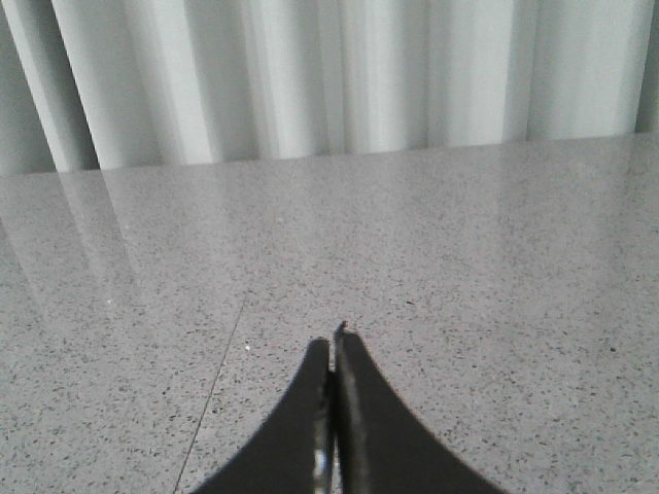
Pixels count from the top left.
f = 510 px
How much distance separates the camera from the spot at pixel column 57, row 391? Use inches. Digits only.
12.3
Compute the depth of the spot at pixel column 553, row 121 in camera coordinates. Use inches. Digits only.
27.0
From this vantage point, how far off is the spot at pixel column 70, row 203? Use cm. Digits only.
60.7
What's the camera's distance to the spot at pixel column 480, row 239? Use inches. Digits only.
17.4
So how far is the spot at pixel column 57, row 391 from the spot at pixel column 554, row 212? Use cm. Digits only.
43.0
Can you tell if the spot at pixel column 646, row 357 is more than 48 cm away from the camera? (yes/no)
No
